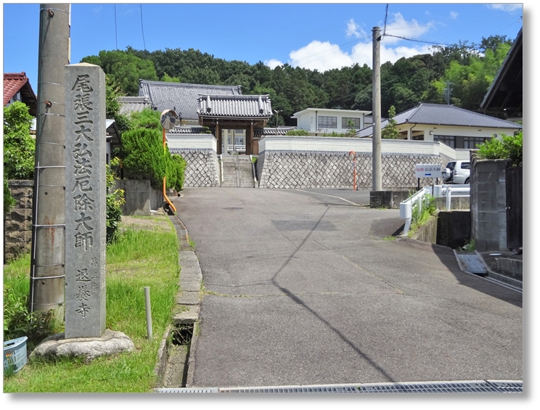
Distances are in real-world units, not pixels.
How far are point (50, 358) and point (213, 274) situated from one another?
10.3 ft

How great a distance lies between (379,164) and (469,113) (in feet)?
75.6

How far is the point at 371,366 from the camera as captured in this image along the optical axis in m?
3.96

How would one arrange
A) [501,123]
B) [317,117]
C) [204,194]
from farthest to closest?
[317,117] > [501,123] > [204,194]

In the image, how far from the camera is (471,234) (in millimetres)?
10508

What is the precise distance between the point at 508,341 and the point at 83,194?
4228 millimetres

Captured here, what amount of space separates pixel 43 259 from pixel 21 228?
3.94 metres

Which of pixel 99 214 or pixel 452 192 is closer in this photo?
pixel 99 214

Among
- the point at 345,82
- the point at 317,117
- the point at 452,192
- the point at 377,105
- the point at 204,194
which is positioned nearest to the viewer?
the point at 452,192

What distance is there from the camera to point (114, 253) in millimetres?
7559

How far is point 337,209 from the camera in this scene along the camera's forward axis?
45.5ft

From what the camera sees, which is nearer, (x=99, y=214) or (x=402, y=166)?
(x=99, y=214)

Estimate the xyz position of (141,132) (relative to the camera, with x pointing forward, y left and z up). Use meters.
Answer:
(12.06, 3.29, 1.87)

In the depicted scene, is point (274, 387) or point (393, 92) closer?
point (274, 387)

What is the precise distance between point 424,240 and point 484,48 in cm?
3608

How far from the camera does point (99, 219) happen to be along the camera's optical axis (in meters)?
4.00

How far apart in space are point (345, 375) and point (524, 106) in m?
3.22

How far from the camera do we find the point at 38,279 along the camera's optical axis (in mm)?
4492

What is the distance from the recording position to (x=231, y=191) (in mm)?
20219

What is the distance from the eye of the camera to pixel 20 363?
154 inches

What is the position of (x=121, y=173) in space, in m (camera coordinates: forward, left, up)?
(12.80, 4.05, 0.87)

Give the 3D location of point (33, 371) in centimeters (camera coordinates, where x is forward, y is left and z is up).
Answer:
(383, 193, -136)

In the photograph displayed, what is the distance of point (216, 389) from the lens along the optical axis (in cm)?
357
